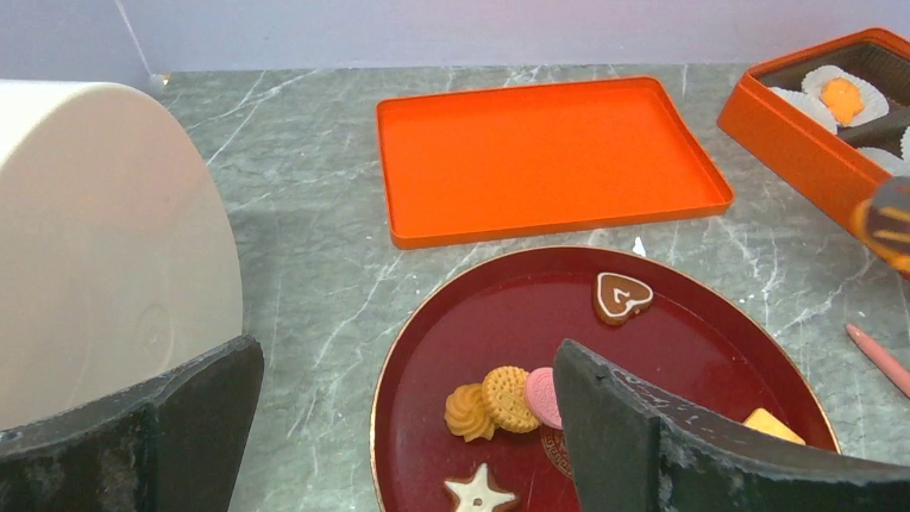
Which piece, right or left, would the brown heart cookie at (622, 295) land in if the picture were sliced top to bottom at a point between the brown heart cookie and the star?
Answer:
right
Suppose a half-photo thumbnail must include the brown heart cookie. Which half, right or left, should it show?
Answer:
right
